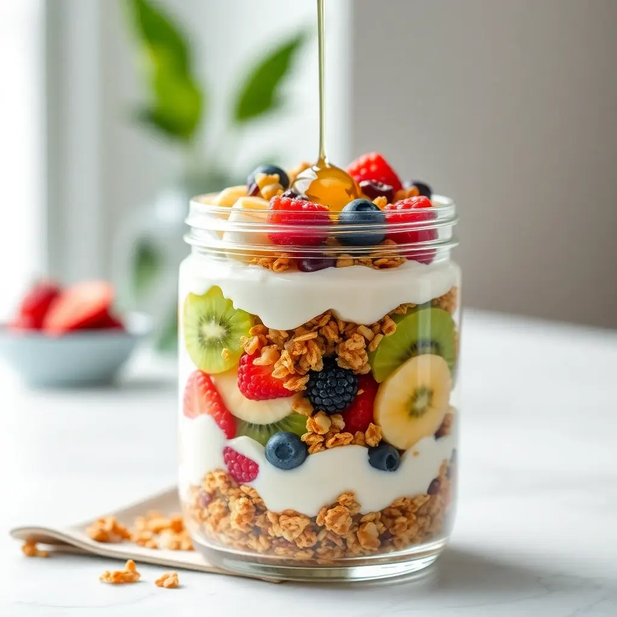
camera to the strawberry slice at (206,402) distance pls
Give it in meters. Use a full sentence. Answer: The camera is separated from the strawberry slice at (206,402) by 0.478 metres.
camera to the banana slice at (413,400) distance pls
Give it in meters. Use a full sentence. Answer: The camera is separated from the banana slice at (413,400) by 0.470 metres.
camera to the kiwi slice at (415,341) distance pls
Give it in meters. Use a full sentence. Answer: The camera is separated from the kiwi slice at (415,341) by 0.468 metres.
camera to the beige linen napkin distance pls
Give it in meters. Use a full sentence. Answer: The camera is separated from the beige linen napkin by 0.504 metres.
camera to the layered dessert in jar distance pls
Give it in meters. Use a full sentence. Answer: The camera is separated from the layered dessert in jar by 0.451 metres.
